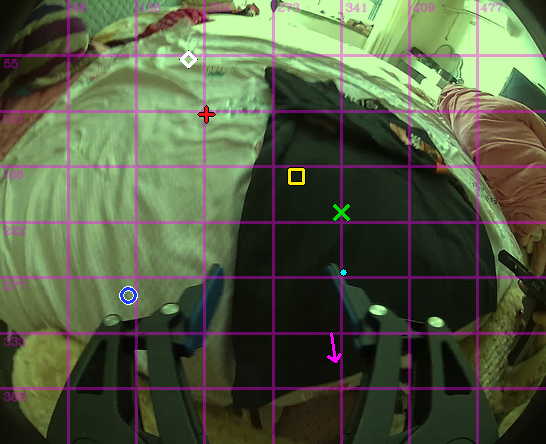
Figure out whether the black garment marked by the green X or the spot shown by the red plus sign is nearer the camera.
The black garment marked by the green X.

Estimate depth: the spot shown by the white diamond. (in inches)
Approx. 12.7 inches.

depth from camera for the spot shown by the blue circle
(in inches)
Approx. 3.9 inches.

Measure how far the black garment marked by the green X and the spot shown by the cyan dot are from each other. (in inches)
Approx. 2.0 inches.

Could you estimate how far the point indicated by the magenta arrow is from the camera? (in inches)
Approx. 4.2 inches.

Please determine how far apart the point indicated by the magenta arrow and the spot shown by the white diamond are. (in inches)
Approx. 20.6 inches.

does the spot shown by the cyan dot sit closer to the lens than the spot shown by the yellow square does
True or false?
True.

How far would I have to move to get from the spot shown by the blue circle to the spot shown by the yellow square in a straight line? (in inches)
Approx. 5.9 inches.

